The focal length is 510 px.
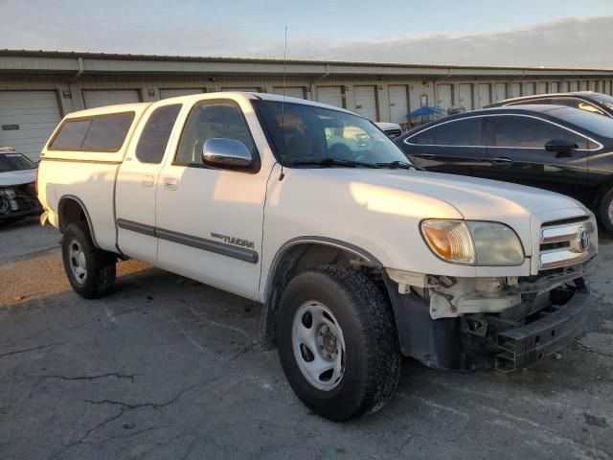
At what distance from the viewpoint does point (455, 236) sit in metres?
2.49

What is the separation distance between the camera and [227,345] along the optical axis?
160 inches

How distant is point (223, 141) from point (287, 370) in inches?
59.2

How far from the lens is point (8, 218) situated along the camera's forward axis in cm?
1045

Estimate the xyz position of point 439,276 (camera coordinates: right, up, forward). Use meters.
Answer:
(0.66, -0.23, 2.54)

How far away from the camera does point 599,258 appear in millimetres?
5676

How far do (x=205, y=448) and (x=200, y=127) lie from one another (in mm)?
2374

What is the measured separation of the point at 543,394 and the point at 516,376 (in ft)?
0.85

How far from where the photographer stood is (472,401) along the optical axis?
3.10m

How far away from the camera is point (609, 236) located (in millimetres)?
6469

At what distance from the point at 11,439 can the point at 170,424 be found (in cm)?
89

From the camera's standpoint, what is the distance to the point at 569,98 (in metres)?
10.3

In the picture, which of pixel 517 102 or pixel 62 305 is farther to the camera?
pixel 517 102

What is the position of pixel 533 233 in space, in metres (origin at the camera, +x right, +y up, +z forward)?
(1.15, -0.02, 2.58)

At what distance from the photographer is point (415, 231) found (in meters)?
2.53

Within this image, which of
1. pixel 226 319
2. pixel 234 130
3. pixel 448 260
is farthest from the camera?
pixel 226 319

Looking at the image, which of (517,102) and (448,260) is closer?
(448,260)

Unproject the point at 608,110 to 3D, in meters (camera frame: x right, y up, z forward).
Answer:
(5.81, 2.29, 9.81)

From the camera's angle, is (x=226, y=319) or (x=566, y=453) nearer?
(x=566, y=453)

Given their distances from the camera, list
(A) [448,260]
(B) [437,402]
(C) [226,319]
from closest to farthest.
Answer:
(A) [448,260] < (B) [437,402] < (C) [226,319]

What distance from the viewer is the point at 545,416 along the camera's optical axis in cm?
286

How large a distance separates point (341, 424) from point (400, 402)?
0.44m

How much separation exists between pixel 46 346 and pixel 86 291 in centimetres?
114
